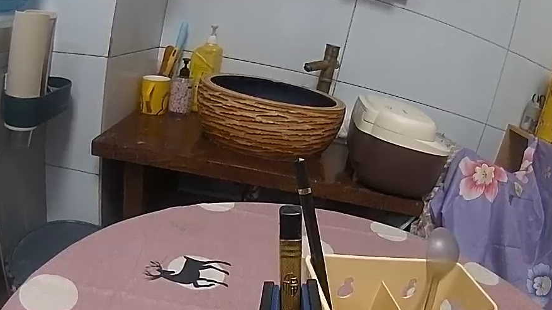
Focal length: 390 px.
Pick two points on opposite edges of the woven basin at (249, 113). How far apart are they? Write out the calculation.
Physical size ~ 34.2 cm
Edge pixels: (198, 103), (337, 133)
Size in the image = sqrt((337 - 198)**2 + (133 - 103)**2) = 142 px
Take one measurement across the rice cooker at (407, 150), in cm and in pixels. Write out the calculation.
Physical size ~ 23.8 cm
Edge pixels: (347, 135), (446, 160)
Size in the image = sqrt((446 - 347)**2 + (160 - 135)**2) = 102 px
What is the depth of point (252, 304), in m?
0.437
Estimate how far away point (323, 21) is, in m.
1.141
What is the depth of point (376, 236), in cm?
67.1
